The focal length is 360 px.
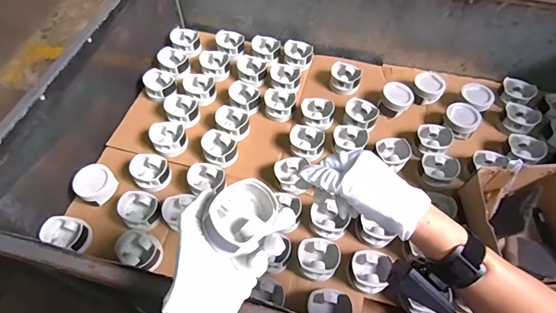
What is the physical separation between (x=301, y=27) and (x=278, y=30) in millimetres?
69

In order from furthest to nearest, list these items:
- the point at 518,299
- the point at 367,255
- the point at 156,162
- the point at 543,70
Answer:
the point at 543,70 > the point at 156,162 > the point at 367,255 > the point at 518,299

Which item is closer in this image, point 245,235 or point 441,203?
point 245,235

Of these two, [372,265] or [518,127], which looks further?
[518,127]

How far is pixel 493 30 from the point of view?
0.84 m

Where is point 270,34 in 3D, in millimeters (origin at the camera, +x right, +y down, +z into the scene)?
(-21, -345, 1016)

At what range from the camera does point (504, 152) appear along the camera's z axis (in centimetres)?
78.2

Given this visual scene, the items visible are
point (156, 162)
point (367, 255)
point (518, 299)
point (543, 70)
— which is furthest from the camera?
point (543, 70)

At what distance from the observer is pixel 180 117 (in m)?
0.84

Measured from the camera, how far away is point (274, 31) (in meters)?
1.01

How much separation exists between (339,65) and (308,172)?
565 mm

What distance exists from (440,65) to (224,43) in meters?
0.58

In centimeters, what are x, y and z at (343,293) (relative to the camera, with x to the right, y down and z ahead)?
(11.4, 24.0, 63.4)

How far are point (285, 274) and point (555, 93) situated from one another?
77.9cm

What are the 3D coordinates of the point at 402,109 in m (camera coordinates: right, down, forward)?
(0.292, -0.111, 0.846)

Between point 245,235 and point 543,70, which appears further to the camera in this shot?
point 543,70

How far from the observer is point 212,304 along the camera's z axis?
0.37m

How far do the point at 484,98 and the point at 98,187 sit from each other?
88.5 cm

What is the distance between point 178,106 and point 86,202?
0.29m

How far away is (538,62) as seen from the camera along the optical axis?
871 millimetres

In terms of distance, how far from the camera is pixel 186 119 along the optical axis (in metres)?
0.84

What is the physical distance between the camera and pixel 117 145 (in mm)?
832

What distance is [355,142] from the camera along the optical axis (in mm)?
815
